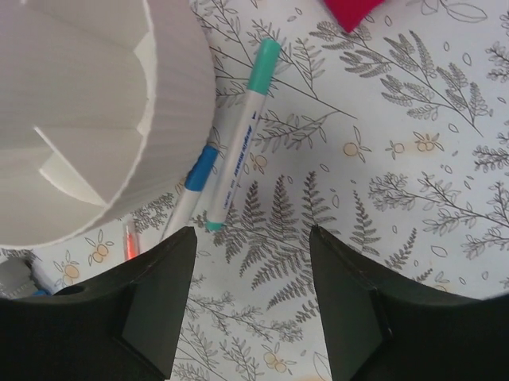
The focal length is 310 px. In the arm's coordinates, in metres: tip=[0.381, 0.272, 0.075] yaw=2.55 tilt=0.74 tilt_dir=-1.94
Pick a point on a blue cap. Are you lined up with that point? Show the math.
Blue cap: pixel (196, 178)
Going straight down, the gripper lands at: (271, 210)
Gap right in the image ≈ -0.048 m
Gap up in the image ≈ 0.021 m
Image right, in the arm's axes = (cos(yaw), sin(yaw)) = (cos(2.55), sin(2.55)) = (-0.830, 0.558)
Image up, in the arm's axes = (-sin(yaw), cos(yaw)) = (-0.558, -0.830)
Move = gap right · image right + gap up · image up = -0.048 · (-0.830, 0.558) + 0.021 · (-0.558, -0.830) = (0.028, -0.044) m
Goal = tip + move = (0.381, 0.272) + (0.028, -0.044) = (0.409, 0.228) m
Length of the move = √(0.028² + (-0.044)²) = 0.052 m
Lined up (within 0.02 m)? 0.052 ≥ 0.02, so no
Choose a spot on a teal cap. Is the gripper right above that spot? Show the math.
Teal cap: pixel (264, 67)
Going straight down, the gripper lands at: (271, 210)
Gap right in the image ≈ -0.003 m
Gap up in the image ≈ 0.087 m
Image right, in the arm's axes = (cos(yaw), sin(yaw)) = (cos(2.55), sin(2.55)) = (-0.830, 0.558)
Image up, in the arm's axes = (-sin(yaw), cos(yaw)) = (-0.558, -0.830)
Move = gap right · image right + gap up · image up = -0.003 · (-0.830, 0.558) + 0.087 · (-0.558, -0.830) = (-0.046, -0.074) m
Goal = tip + move = (0.381, 0.272) + (-0.046, -0.074) = (0.335, 0.198) m
Length of the move = √((-0.046)² + (-0.074)²) = 0.087 m
Lined up (within 0.02 m)? 0.087 ≥ 0.02, so no
